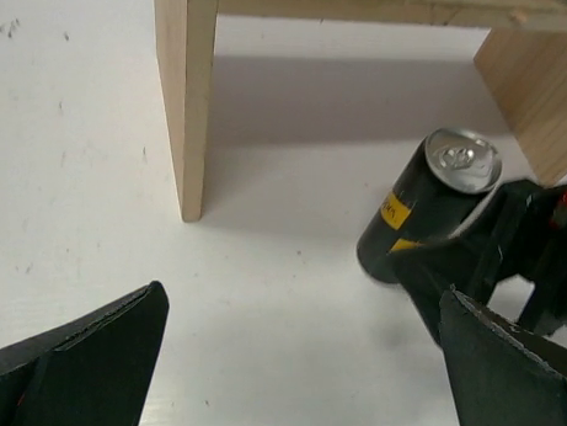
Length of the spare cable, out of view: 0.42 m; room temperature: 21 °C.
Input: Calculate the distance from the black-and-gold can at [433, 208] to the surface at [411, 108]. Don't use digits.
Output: twenty-six centimetres
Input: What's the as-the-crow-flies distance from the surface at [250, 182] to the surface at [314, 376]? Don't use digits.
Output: eighteen centimetres
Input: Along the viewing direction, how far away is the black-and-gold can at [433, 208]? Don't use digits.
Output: thirty-one centimetres
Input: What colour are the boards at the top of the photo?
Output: They are a light wood colour, close to beige.
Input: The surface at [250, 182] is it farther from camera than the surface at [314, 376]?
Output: yes
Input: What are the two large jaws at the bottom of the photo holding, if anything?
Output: They aren't holding anything; they are open with a gap between them.
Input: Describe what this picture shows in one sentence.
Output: A drink can is on a pale, speckled surface near some light wooden boards, with black gripper parts visible at the edges of the view.
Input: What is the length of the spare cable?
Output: 0.42 m
